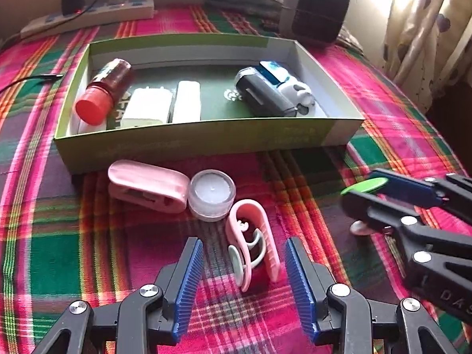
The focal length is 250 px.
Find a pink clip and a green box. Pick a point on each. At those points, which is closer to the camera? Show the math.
Pink clip: pixel (250, 210), depth ≈ 13.6 cm
Green box: pixel (159, 58), depth ≈ 22.8 cm
Comparison: 13.6 < 22.8
Answer: pink clip
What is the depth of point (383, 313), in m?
0.066
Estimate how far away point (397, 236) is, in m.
0.102
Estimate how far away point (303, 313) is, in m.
0.077
